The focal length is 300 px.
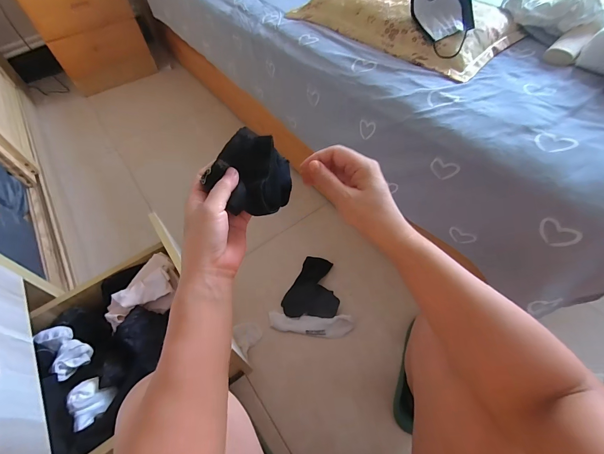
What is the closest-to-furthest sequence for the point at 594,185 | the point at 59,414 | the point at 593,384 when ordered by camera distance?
the point at 593,384
the point at 594,185
the point at 59,414

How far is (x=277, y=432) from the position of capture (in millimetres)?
664

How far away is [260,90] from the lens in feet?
3.192

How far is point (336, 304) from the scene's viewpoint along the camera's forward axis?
0.801 m

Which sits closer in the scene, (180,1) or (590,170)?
(590,170)

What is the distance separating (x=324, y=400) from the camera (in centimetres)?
71.0

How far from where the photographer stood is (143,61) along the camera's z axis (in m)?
1.594

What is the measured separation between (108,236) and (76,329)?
64.7 centimetres

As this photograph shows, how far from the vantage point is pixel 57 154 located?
129.7 cm

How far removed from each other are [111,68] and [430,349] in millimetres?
1896

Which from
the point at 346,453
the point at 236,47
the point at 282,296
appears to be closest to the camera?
the point at 346,453

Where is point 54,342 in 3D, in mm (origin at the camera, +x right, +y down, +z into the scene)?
(-513, 239, 617)

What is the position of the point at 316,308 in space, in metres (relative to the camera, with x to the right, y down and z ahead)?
(0.040, 0.219, 0.806)

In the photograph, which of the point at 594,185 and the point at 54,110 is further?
the point at 54,110

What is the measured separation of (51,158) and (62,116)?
13.19 inches

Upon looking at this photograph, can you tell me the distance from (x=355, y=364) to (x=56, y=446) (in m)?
0.601

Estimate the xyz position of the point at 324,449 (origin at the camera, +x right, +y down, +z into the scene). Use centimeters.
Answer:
(4.9, 48.7, 65.2)

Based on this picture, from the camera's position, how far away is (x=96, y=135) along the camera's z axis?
140.4 cm

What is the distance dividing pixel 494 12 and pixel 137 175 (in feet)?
4.184

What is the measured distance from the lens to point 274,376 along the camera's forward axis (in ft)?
2.397

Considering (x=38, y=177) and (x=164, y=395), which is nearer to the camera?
(x=164, y=395)

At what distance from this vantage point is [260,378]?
72.3 cm

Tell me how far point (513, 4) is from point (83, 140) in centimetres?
163.8
